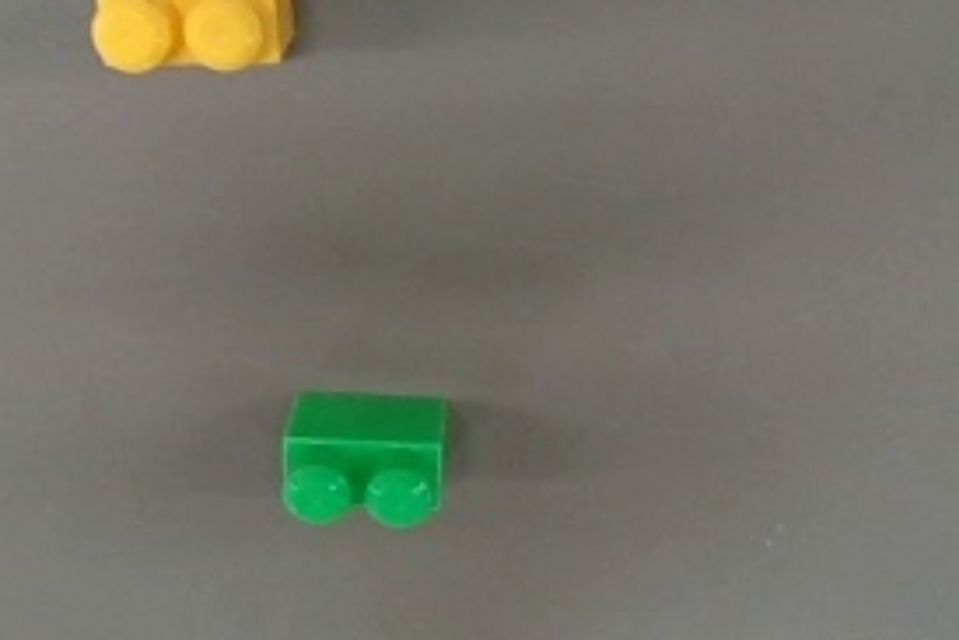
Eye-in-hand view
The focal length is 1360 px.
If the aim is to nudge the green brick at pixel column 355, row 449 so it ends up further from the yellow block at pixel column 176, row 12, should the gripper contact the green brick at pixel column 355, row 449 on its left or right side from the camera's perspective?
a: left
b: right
a
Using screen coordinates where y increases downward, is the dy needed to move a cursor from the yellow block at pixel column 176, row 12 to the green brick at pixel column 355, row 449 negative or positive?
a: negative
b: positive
b
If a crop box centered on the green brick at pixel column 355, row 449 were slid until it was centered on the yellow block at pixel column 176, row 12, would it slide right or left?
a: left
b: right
a
